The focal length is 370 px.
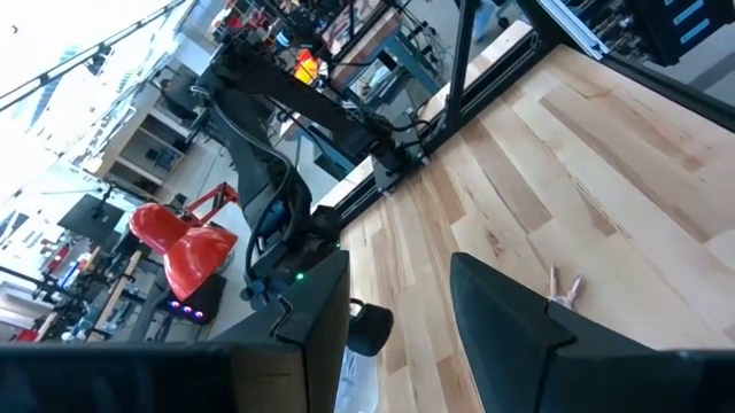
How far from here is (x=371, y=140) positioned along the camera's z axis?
2.324 feet

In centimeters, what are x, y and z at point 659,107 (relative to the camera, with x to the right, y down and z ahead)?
(35.3, -12.6, 44.8)

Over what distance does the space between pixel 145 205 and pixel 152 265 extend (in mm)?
4023

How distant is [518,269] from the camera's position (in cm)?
47.1

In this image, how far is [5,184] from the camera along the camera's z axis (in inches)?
159.88

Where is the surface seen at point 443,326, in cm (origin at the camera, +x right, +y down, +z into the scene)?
(10.0, 15.8, 50.7)

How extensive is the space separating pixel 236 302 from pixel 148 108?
3469mm

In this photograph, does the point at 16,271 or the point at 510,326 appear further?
the point at 16,271

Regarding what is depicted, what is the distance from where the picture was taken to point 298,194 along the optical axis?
0.415 m

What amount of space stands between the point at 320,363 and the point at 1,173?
5688 mm

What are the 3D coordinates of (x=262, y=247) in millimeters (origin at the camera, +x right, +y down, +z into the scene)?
(-121, 41, 418)

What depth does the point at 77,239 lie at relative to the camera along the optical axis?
12.594 ft

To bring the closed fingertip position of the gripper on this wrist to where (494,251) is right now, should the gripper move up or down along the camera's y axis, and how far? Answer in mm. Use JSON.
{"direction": "down", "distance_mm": 38}

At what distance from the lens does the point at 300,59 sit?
1.758 m

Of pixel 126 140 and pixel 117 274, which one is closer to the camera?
pixel 117 274

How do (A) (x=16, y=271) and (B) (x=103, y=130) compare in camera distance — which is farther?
(B) (x=103, y=130)

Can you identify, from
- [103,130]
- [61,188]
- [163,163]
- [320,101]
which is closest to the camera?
[320,101]

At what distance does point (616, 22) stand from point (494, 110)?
24.9cm

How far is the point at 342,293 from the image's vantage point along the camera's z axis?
0.314 ft

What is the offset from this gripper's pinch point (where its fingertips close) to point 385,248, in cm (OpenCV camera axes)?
(1.8, 5.3, 59.5)

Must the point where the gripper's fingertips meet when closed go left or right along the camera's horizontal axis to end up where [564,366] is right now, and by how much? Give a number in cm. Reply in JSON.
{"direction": "right", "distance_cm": 1.9}

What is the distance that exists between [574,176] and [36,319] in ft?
15.851

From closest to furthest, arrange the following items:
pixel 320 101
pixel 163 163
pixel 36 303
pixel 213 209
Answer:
pixel 320 101, pixel 213 209, pixel 36 303, pixel 163 163

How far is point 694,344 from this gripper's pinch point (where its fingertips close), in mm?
343

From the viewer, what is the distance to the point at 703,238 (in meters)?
0.345

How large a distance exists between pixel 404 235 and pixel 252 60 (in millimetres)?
382

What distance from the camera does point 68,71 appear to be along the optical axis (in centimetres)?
453.9
